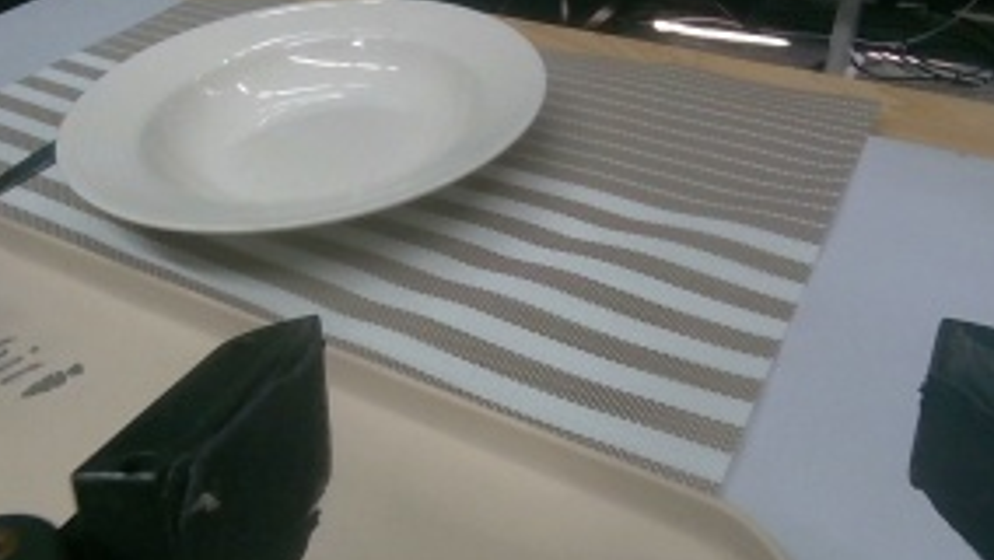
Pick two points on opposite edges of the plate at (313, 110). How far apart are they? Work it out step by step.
Actual size: about 20.8 cm
Edge pixels: (60, 163), (544, 67)
Apparent size = sqrt((544 - 60)^2 + (163 - 67)^2) = 493 px
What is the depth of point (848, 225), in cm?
31.2
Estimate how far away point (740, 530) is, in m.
0.20
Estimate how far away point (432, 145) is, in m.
0.35
